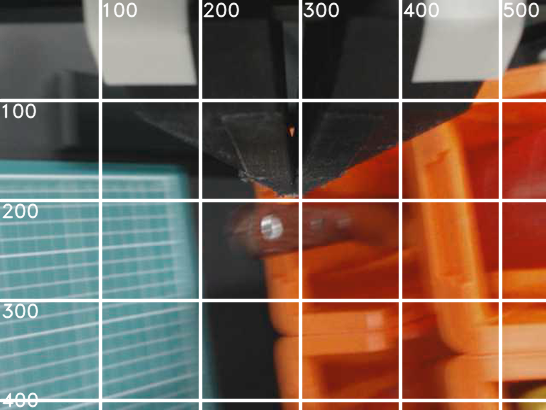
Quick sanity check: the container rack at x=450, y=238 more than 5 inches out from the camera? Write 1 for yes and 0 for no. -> 1
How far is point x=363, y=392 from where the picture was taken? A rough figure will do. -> 14 inches.
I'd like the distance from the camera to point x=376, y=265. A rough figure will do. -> 15 inches.
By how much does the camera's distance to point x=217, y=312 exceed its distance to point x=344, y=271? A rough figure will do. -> 3 inches.
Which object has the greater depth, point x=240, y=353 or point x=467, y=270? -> Point x=240, y=353.
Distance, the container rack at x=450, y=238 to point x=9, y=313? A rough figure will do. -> 10 inches.
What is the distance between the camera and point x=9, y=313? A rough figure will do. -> 13 inches.
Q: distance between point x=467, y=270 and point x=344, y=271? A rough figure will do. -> 6 inches.
